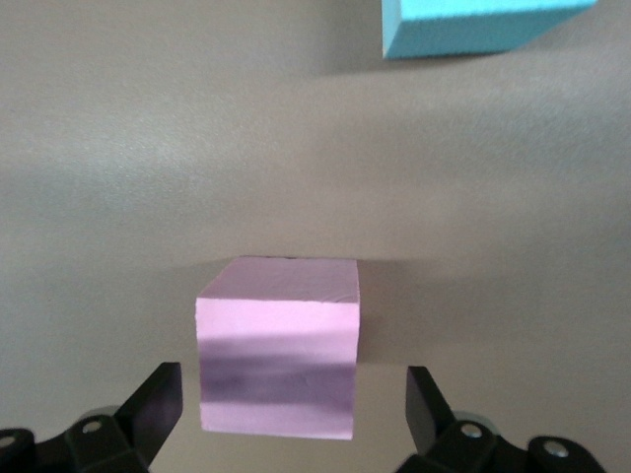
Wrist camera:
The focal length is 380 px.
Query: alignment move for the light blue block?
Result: right by 1.8 inches and up by 5.4 inches
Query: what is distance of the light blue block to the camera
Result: 5.1 inches
